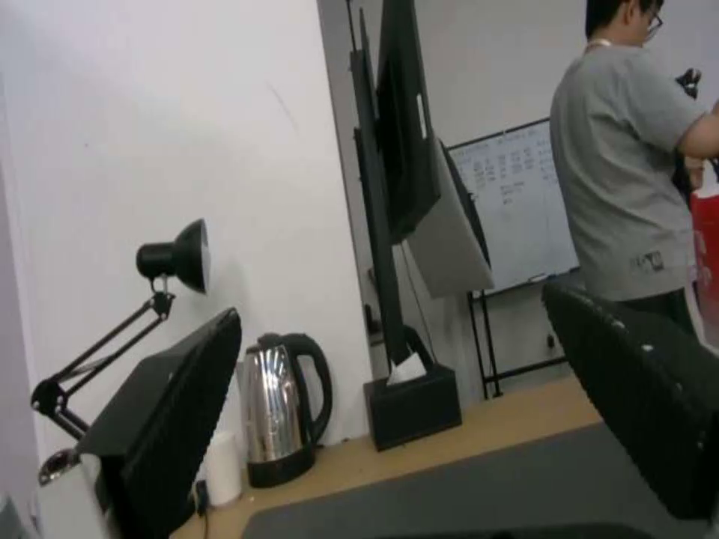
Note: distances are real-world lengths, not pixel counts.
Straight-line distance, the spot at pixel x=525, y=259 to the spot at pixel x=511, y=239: 16 cm.
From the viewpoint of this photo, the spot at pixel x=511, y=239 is 279 cm away.
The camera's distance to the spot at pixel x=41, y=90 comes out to 91 cm.
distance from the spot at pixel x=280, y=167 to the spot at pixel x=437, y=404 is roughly 57 cm
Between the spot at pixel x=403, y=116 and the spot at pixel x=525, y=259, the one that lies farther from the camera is the spot at pixel x=525, y=259.
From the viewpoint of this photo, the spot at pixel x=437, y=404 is 81 cm away.
